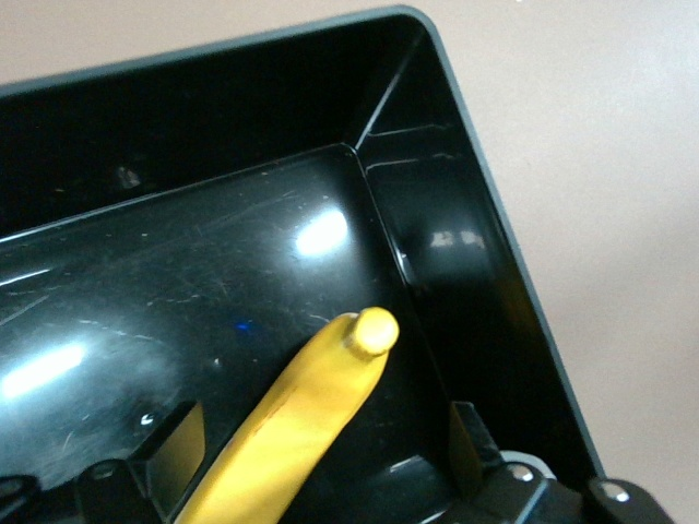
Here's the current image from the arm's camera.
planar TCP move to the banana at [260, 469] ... 30 millimeters left, 28 millimeters down.
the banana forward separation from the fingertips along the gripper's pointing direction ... 16 millimeters.
